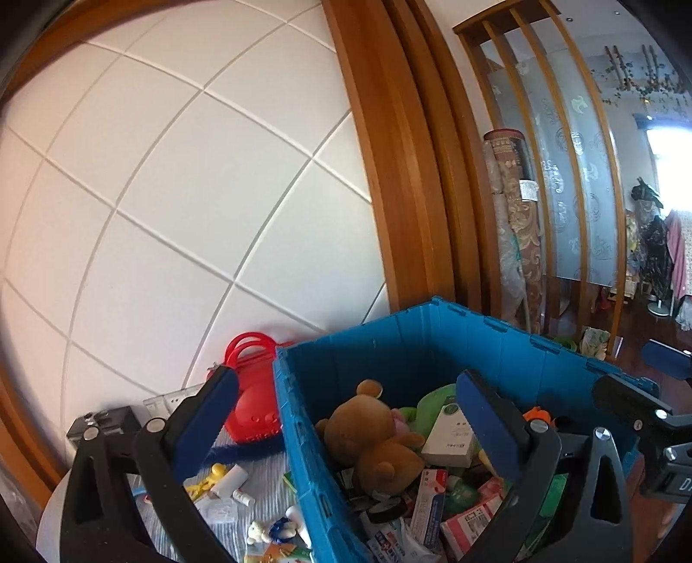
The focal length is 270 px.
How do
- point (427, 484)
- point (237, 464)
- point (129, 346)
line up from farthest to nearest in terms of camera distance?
1. point (129, 346)
2. point (237, 464)
3. point (427, 484)

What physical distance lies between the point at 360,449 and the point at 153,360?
2.067ft

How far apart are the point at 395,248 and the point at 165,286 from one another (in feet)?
2.14

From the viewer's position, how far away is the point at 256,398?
0.58 metres

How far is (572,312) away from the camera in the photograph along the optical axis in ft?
3.51

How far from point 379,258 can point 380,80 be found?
0.60m

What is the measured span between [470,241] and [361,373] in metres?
0.57

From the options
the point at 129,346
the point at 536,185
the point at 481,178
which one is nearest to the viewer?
the point at 129,346

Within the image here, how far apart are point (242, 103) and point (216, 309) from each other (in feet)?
1.98

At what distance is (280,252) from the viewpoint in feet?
2.36

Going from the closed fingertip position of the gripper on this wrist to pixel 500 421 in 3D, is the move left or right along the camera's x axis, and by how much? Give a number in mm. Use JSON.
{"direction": "right", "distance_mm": 52}

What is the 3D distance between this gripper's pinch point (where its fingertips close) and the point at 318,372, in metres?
0.47

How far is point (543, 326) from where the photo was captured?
1112 mm

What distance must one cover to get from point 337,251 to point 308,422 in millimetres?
546

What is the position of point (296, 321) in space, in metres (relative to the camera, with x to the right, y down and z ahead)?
(-0.142, 0.086, 0.771)

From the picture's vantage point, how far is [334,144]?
72.8cm

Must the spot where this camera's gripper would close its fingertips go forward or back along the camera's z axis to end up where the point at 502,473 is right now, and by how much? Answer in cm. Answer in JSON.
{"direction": "back", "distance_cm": 6.9}

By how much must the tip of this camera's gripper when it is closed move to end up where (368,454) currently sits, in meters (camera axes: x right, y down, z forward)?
(0.033, 0.193, 0.194)

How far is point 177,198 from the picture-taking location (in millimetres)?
573

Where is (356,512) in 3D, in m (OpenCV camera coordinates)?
(0.017, 0.332, 0.299)

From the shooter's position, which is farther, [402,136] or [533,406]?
[402,136]

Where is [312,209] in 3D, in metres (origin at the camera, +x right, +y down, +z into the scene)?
(-0.093, -0.240, 0.739)

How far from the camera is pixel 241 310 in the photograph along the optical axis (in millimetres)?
698

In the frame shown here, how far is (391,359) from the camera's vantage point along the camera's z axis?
2.038ft

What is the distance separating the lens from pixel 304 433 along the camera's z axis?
28.4cm

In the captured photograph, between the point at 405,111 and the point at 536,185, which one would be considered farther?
the point at 536,185

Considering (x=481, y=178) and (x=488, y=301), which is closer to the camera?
(x=481, y=178)
